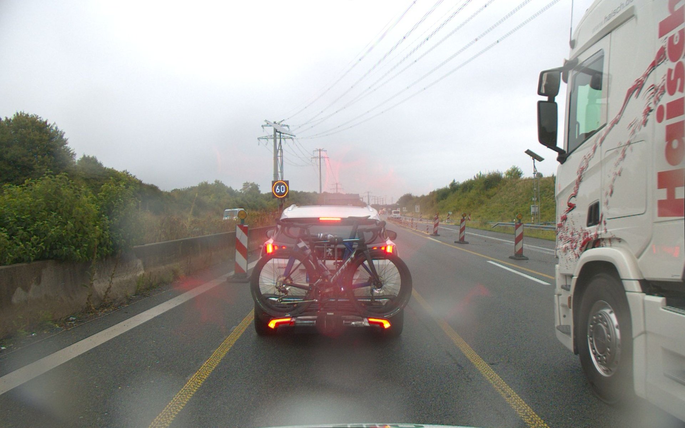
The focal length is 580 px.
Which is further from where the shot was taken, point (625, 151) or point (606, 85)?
point (606, 85)

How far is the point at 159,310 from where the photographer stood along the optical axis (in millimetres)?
8818

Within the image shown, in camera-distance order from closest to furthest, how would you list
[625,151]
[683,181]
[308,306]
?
[683,181]
[625,151]
[308,306]

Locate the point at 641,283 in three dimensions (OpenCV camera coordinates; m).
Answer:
(2.17, 0.52, 4.25)

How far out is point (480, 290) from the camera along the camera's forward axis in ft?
36.7

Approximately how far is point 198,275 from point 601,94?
31.9 feet

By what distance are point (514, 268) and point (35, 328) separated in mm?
12083

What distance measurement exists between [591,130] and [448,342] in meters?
2.95

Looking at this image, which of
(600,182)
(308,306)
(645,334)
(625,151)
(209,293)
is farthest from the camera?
(209,293)

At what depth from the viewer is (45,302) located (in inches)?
296

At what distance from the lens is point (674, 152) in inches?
152

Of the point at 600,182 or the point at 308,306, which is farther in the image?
the point at 308,306

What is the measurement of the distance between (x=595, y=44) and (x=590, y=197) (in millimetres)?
1323

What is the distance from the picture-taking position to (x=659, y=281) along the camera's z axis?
3.98 m

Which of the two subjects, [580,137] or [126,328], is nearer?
[580,137]

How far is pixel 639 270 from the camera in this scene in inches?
177

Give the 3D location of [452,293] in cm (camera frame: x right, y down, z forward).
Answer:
(194, 148, 1074)

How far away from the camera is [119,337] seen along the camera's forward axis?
6889mm

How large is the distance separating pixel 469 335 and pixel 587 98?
3224mm

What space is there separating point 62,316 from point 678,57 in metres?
7.54

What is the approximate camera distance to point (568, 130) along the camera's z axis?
4962 millimetres

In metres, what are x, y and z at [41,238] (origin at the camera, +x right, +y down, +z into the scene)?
(-4.05, 0.35, 7.62)

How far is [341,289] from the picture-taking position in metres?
5.81
